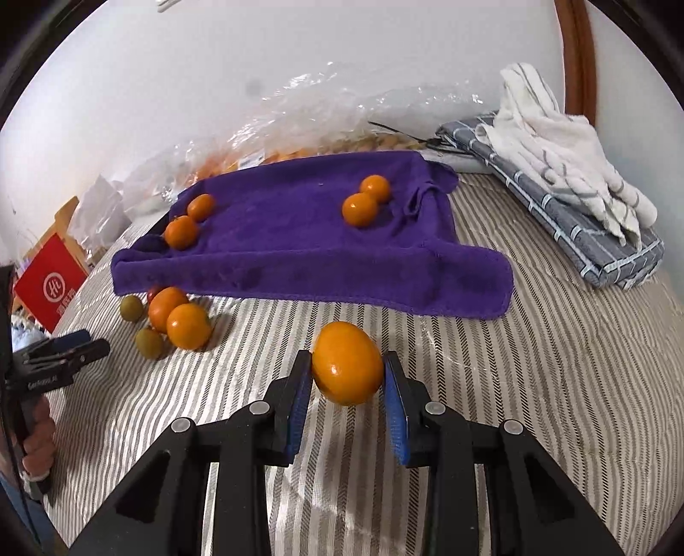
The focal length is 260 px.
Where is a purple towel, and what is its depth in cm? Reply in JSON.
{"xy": [276, 238], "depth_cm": 23.9}
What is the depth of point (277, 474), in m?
0.103
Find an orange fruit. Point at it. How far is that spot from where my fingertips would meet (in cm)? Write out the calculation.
Where the fingertips would meet: at (349, 363), depth ≈ 12.9 cm
Orange fruit: at (347, 369), depth ≈ 10.2 cm
Forward = object depth - fingertip depth = 10.2 - 12.9 = -2.7 cm
Right of the fingertips ≈ -0.1 cm
Down from the fingertips ≈ -0.5 cm
Total distance = √(forward² + right² + down²) = √((-2.7)² + (-0.1)² + (-0.5)²) = 2.7 cm
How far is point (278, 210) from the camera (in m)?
0.283
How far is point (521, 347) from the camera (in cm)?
13.0
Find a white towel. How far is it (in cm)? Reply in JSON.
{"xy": [530, 103], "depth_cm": 18.5}
